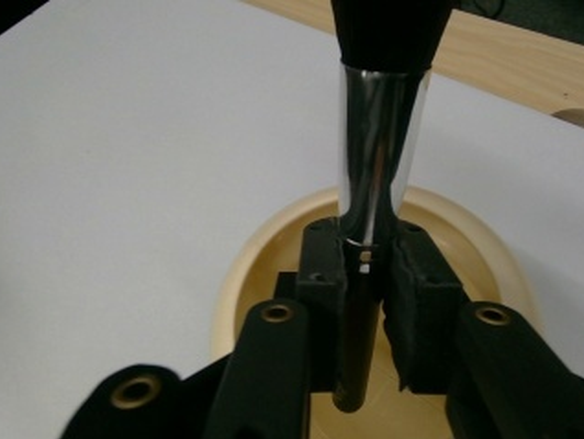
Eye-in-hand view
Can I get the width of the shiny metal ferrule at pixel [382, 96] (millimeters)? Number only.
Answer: 14
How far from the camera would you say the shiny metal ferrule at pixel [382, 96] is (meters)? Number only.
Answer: 0.067
